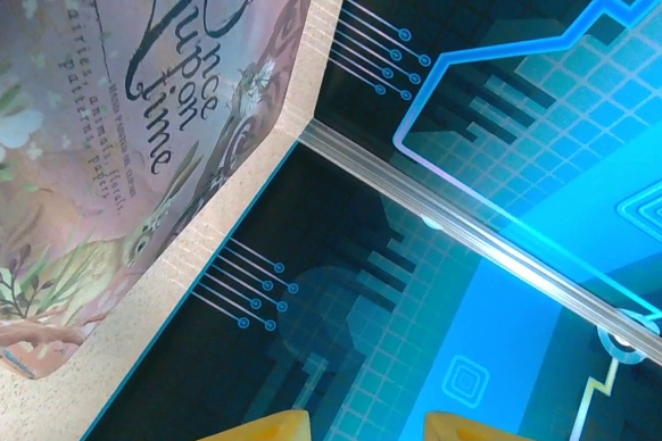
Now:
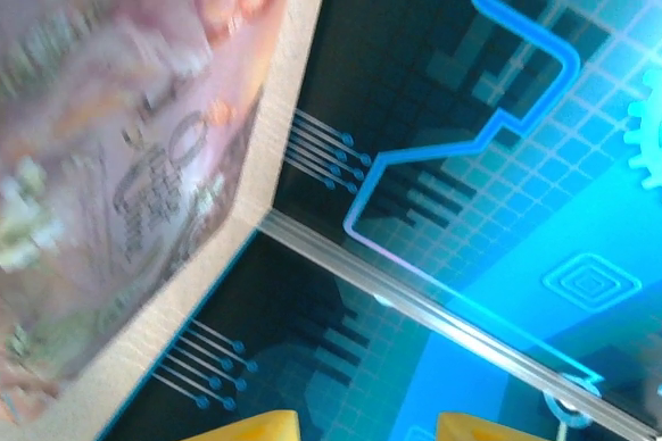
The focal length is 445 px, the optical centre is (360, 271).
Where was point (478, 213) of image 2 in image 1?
[553, 126]
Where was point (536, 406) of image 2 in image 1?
[587, 340]
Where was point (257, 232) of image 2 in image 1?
[297, 144]
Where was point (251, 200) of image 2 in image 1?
[293, 108]
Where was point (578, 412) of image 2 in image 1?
[632, 348]
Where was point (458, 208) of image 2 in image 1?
[530, 121]
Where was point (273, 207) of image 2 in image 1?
[314, 117]
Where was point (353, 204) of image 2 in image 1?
[406, 114]
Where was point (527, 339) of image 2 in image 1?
[587, 271]
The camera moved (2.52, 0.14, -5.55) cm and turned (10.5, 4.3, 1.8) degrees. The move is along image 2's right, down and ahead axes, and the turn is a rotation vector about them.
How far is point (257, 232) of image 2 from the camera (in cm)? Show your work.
Match in image 1: (297, 144)
Lens distortion: small
Corrected for the turn = (297, 144) rotated by (-10.5, -4.3, -1.8) degrees = (263, 230)
Parallax in x = 263 - 257 = 6 px, too small to triangulate
Depth by eye ≈ 90.3 cm
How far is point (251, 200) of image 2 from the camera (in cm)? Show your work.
Match in image 1: (293, 108)
Lens distortion: small
Corrected for the turn = (293, 108) rotated by (-10.5, -4.3, -1.8) degrees = (259, 197)
Parallax in x = 259 - 251 = 8 px, too small to triangulate
Depth by eye ≈ 70.7 cm
